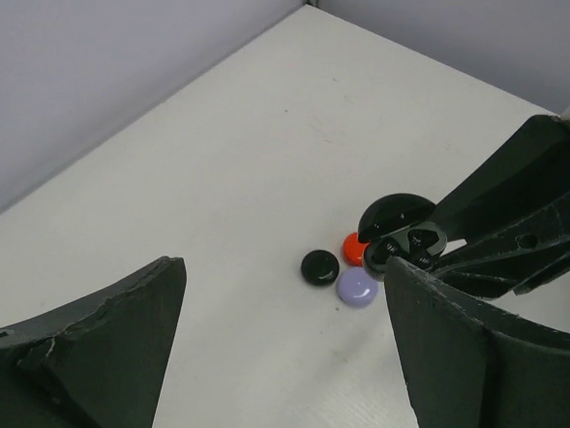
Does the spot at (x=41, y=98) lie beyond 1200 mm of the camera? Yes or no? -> No.
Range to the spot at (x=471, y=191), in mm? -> 226
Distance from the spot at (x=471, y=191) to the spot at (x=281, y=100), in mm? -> 495
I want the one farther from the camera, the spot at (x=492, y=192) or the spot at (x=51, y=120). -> spot at (x=51, y=120)
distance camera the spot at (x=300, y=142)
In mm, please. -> 614
